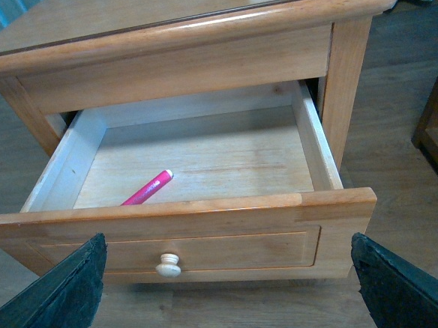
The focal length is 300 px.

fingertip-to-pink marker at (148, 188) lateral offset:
79 millimetres to the left
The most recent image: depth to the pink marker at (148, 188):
413 millimetres
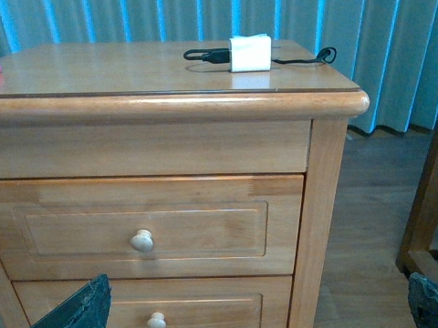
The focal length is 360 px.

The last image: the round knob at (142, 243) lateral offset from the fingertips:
102 millimetres to the left
